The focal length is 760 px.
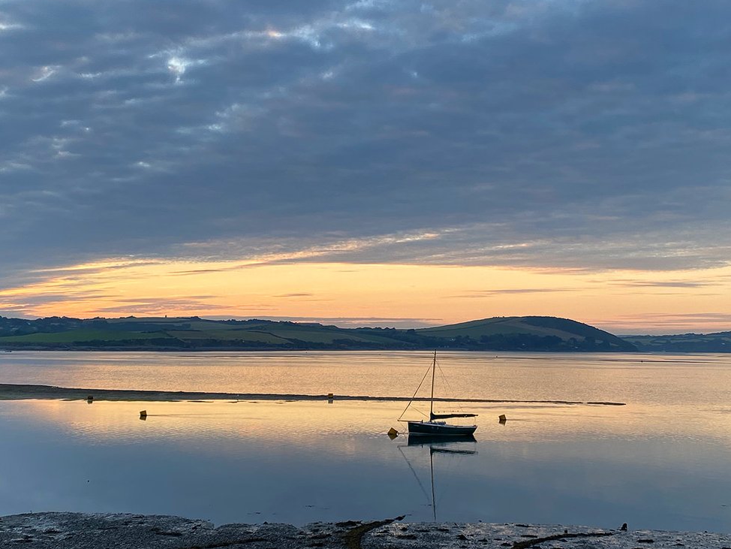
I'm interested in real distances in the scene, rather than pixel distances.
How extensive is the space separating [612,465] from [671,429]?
2441 cm

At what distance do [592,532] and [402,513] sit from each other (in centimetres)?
918

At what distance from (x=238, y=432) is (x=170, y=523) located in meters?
32.6

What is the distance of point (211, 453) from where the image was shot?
181 ft

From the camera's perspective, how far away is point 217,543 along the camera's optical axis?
30161 mm

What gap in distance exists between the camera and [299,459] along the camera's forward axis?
174 feet

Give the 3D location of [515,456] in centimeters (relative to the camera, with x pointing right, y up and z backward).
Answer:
(1118, -1352, -5631)

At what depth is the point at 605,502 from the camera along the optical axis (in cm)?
3997

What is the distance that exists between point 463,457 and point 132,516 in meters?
28.0

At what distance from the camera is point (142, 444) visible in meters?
59.4

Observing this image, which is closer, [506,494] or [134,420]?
[506,494]

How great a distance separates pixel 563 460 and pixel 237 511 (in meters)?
26.3

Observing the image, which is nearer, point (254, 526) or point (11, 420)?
point (254, 526)

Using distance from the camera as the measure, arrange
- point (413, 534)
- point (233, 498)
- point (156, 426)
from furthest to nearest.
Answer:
point (156, 426)
point (233, 498)
point (413, 534)

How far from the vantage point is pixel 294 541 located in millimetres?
30457

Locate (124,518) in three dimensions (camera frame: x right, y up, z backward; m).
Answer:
(-10.97, -11.15, -34.96)

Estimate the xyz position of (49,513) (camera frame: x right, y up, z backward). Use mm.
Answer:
(-14853, -11228, -36021)

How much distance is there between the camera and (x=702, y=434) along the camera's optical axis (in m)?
69.7

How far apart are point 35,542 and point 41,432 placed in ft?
129

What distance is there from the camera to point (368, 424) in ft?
246

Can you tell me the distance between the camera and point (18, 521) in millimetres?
34182

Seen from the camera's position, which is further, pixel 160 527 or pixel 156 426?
pixel 156 426

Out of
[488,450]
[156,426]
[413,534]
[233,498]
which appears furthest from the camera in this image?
[156,426]
